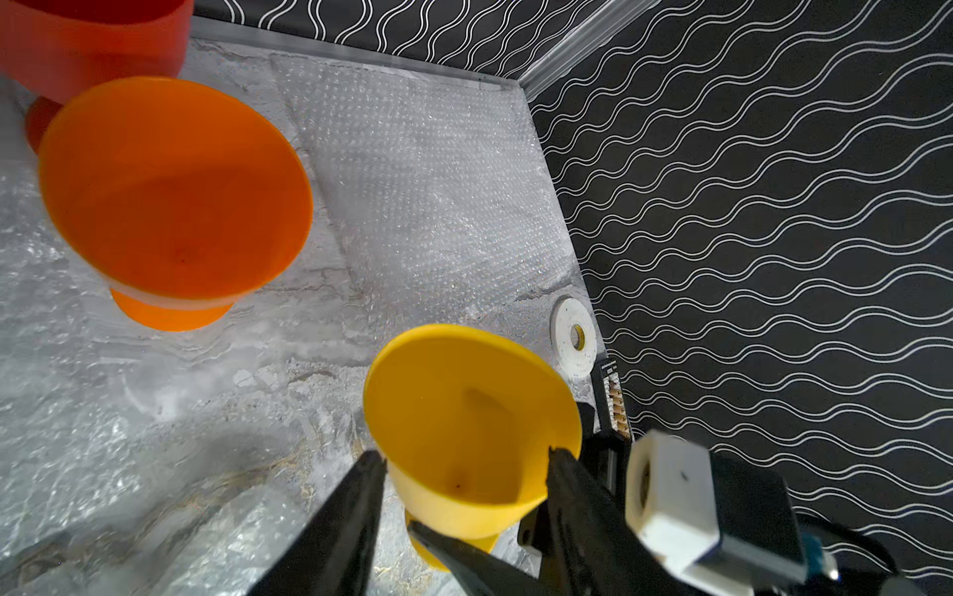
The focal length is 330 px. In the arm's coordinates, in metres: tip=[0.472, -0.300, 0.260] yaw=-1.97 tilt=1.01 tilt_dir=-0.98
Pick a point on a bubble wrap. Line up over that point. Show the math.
Bubble wrap: pixel (180, 443)
Going straight down, the gripper lands at: (273, 427)
Offset right in the picture ≈ -0.057 m
Offset up in the picture ≈ -0.008 m
Picture right, in the arm's axes = (cos(yaw), sin(yaw)) = (cos(-1.97), sin(-1.97)) = (-0.389, -0.921)
Picture up, in the arm's axes = (-sin(yaw), cos(yaw)) = (0.921, -0.389)
Move = offset right × picture right + offset up × picture up = -0.057 × (-0.389, -0.921) + (-0.008) × (0.921, -0.389) = (0.015, 0.056) m
New position = tip + move = (0.472, -0.300) + (0.015, 0.056) = (0.487, -0.244) m
Length of the move = √(0.015² + 0.056²) = 0.058 m
Lined up before the move (within 0.02 m)? 0.058 ≥ 0.02, so no
